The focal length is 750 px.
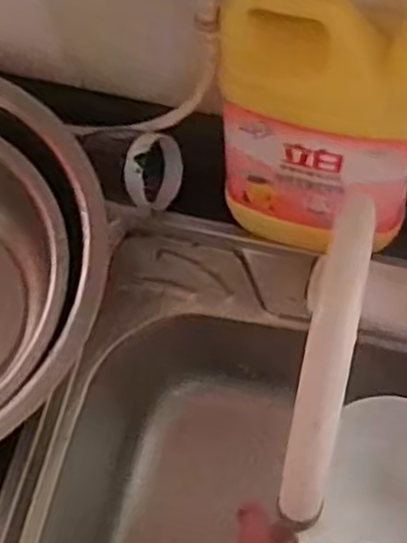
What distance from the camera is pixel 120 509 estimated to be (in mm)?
724

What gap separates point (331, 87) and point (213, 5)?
8.9cm

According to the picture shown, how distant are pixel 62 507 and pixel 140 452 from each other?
0.14 metres

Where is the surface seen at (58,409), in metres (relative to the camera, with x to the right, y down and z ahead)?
(-0.114, 0.112, 0.622)

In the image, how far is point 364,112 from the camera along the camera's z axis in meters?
0.51

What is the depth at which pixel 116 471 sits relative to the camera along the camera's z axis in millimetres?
707

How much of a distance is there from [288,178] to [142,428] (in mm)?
311

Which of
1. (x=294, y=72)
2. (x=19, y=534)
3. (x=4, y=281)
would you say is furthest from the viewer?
(x=4, y=281)

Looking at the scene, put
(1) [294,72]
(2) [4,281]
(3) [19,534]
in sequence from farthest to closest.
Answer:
(2) [4,281], (3) [19,534], (1) [294,72]

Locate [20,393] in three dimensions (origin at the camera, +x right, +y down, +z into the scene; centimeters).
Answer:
(-12.7, 8.8, 55.3)

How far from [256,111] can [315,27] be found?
7.1 cm

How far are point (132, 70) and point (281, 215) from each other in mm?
182

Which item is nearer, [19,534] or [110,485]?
[19,534]

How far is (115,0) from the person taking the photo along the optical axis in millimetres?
599

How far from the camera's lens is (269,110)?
1.728 ft

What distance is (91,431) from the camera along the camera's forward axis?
0.65m

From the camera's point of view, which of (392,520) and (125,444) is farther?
(125,444)

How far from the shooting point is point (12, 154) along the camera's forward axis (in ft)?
2.02

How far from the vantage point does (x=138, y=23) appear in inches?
24.09

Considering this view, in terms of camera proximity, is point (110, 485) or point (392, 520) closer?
point (392, 520)

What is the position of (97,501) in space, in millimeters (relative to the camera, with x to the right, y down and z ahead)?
(-93, 205, 678)

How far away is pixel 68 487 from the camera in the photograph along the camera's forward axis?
622 mm

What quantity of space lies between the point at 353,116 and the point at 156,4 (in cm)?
18.3
